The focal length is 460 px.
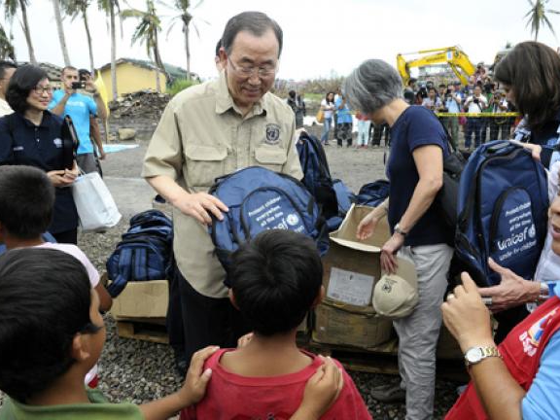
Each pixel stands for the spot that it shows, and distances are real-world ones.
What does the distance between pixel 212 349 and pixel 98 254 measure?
176 inches

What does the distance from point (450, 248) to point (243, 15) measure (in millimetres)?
1579

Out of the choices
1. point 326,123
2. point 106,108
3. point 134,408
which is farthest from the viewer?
point 326,123

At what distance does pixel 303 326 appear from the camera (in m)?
3.33

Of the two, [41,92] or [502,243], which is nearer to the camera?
[502,243]

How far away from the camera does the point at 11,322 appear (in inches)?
40.4

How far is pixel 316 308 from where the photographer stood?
3.21 metres

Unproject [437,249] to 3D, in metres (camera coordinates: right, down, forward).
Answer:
(0.83, 0.21, 2.41)

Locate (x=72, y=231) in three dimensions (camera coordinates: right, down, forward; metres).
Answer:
(-1.61, 0.17, 3.53)

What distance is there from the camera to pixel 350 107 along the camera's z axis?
8.69 ft

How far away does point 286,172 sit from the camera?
244 centimetres

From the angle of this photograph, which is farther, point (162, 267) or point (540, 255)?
point (162, 267)

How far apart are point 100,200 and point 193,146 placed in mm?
1536

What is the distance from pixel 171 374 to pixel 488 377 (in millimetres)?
2671

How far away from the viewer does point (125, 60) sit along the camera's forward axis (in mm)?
39314

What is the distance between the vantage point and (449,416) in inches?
58.3

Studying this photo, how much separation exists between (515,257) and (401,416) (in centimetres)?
136

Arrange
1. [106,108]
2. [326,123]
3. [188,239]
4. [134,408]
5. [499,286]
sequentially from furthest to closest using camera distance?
[326,123] > [106,108] > [188,239] > [499,286] > [134,408]

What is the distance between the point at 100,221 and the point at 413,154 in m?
2.32

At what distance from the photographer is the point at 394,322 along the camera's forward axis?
106 inches

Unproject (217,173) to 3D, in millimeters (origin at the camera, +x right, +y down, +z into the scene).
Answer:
(-313, -182, 2279)

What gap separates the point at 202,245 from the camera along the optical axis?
7.18 feet

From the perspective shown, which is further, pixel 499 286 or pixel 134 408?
pixel 499 286
